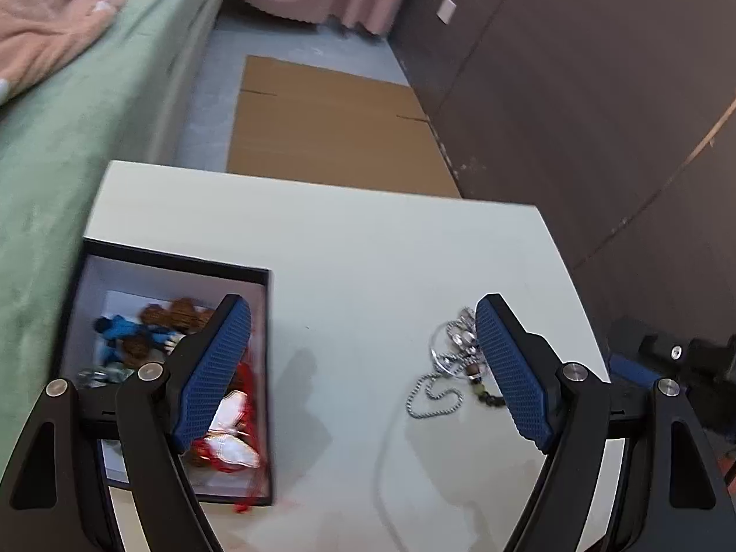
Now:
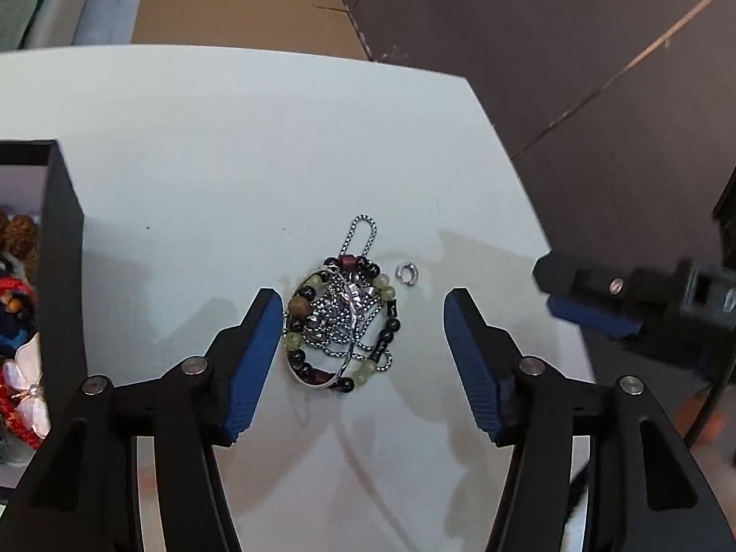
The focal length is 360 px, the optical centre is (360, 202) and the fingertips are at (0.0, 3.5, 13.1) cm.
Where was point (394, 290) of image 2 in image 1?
[480, 375]
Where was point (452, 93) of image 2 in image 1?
[527, 223]
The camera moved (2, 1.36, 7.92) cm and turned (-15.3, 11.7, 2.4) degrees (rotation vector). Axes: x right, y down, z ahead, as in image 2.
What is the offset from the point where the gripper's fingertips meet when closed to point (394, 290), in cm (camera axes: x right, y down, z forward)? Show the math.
Match in image 1: (480, 375)
Lens distortion: too large to triangulate
Depth ≈ 18.4 cm
Right of the camera = (x − centre x) × depth / focal length = (394 − 360) × 18.4 / 360 = 1.7 cm
Down from the camera = (y − centre y) × depth / focal length = (290 − 202) × 18.4 / 360 = 4.5 cm
Offset = (right, down, depth) − fingertips = (1.7, 4.5, 18.4) − (0.0, 3.5, 13.1) = (1.7, 1.0, 5.3) cm
Would closing now pinch that exact spot? no
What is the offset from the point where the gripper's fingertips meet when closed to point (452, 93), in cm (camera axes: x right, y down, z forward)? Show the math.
Match in image 1: (527, 223)
Lens distortion: too large to triangulate
Depth ≈ 30.3 cm
Right of the camera ≈ 8.2 cm
Down from the camera ≈ -9.7 cm
Offset = (right, down, depth) − fingertips = (8.2, -9.7, 30.3) − (0.0, 3.5, 13.1) = (8.2, -13.2, 17.2) cm
Would closing now pinch that exact spot? no
